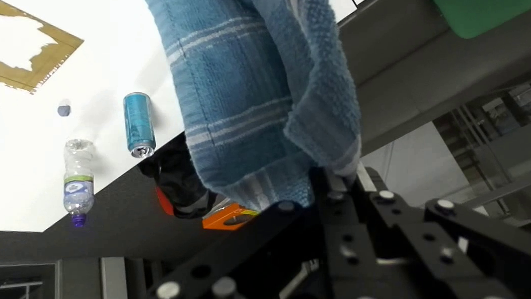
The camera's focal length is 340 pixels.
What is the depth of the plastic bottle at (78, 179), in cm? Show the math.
True span ≈ 25.2 cm
Edge pixels: (78, 226), (79, 139)
Span in the image = sqrt((79 - 78)^2 + (226 - 139)^2) = 87 px
Distance from the camera = focal length * true span / span in the image = 340 * 25.2 / 87 = 98.5 cm
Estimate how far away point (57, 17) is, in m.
0.656
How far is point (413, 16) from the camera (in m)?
1.475
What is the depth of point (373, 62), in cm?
167.8
